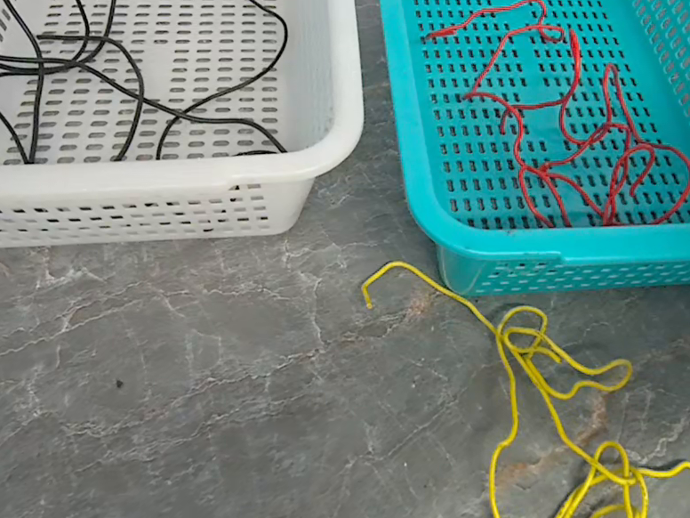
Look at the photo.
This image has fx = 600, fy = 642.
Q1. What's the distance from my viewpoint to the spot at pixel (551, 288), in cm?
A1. Around 34.5 cm.

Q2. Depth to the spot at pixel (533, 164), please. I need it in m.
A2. About 0.403 m.

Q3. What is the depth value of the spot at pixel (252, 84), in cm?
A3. About 43.0 cm.

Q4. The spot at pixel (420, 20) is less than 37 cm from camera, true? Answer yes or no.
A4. No

